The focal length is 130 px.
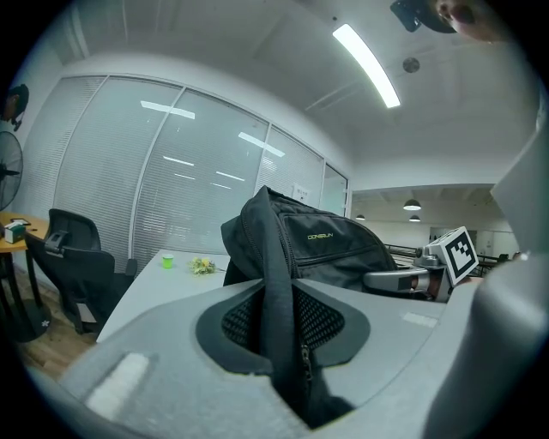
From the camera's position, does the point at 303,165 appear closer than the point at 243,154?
No

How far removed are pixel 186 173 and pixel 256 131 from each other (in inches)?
36.35

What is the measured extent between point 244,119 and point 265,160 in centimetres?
55.7

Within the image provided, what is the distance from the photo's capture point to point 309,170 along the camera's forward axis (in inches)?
72.86

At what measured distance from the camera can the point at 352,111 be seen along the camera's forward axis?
6.818 ft

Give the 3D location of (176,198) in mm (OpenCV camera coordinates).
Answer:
(-874, -173, 974)

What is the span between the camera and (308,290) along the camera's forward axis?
90 millimetres

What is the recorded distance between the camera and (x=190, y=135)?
986mm

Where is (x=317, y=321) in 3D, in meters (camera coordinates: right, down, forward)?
(0.029, 0.070, 0.072)

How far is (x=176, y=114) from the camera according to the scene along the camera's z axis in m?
0.87

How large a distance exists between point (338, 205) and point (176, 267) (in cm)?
265.2

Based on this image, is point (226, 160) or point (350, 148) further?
point (350, 148)

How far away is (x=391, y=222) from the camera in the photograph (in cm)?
335.8

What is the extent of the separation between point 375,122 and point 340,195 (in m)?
2.06

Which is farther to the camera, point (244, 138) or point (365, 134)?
point (365, 134)

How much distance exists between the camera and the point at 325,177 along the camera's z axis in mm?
2148

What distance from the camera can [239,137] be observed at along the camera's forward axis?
125.7 centimetres

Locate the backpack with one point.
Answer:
(331, 244)
